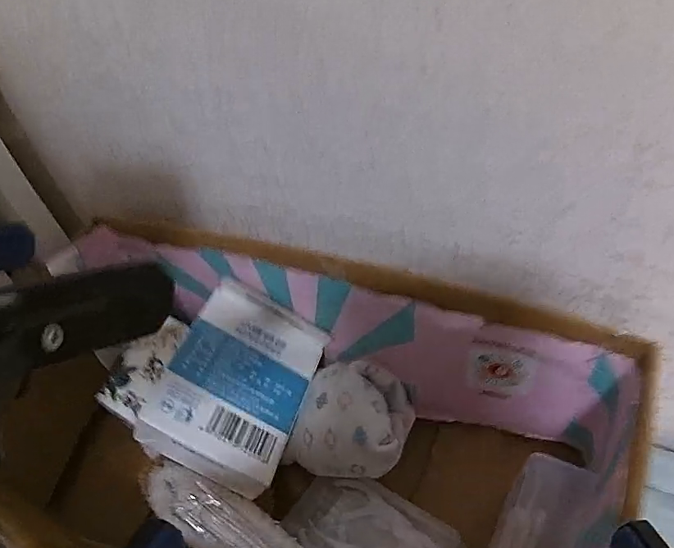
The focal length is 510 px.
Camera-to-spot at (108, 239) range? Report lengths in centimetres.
Close to 29.0 cm.
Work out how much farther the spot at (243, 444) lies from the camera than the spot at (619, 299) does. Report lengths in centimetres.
Approximately 4.9 cm.
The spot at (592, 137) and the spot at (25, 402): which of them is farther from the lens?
It's the spot at (25, 402).
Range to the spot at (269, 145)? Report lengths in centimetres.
Maybe 23.2 cm.
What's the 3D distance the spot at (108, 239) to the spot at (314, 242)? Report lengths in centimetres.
Around 13.3 cm.
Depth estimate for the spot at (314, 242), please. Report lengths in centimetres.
26.0 cm from the camera.
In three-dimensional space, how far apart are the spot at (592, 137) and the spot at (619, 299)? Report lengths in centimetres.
Looks like 7.3 cm.
